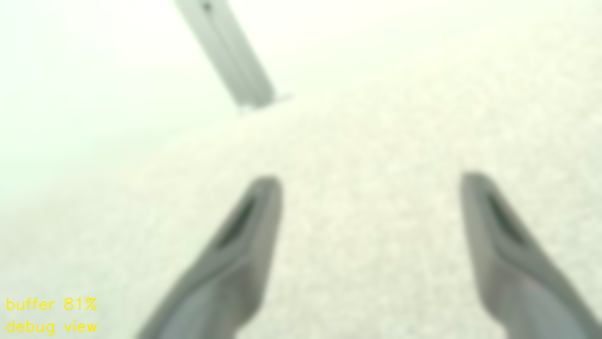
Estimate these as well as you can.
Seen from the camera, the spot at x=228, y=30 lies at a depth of 742 mm.
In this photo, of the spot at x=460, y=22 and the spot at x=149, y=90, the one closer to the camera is the spot at x=460, y=22.
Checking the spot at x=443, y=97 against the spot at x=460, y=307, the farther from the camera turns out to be the spot at x=443, y=97.
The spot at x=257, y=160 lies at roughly 366 mm from the camera.
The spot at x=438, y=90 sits 338 mm from the camera.
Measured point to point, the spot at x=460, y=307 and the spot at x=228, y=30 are 645 mm apart.
